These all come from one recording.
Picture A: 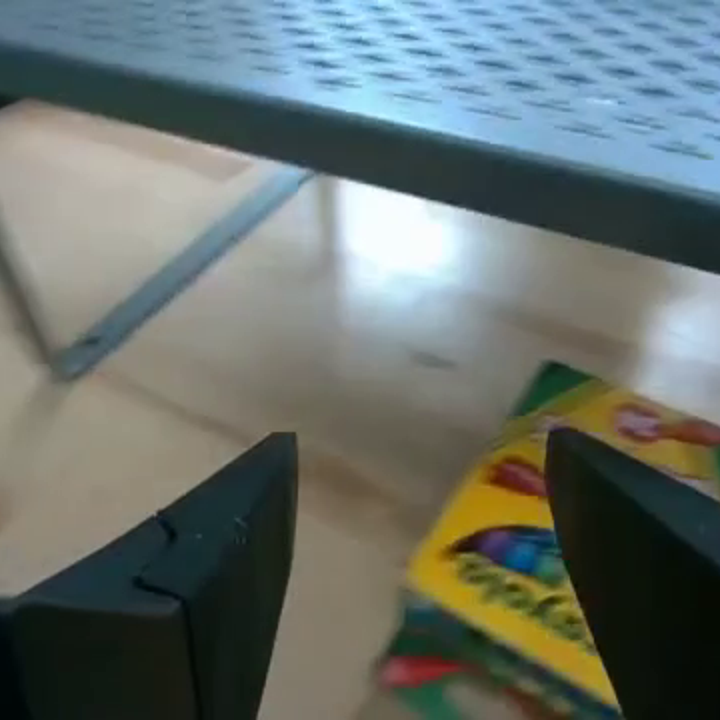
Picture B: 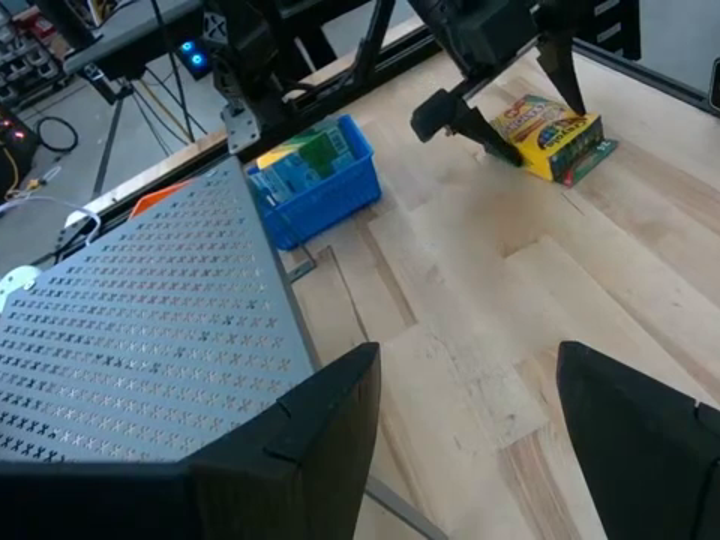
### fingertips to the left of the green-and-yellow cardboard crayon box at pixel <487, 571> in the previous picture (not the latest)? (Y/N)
Y

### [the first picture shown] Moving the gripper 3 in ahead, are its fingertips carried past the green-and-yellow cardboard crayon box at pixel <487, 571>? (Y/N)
Y

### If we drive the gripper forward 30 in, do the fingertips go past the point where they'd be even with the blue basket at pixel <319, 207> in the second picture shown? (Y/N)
Y

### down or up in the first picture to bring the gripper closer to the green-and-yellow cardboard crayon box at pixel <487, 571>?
Down

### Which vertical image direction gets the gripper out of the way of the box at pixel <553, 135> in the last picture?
Down

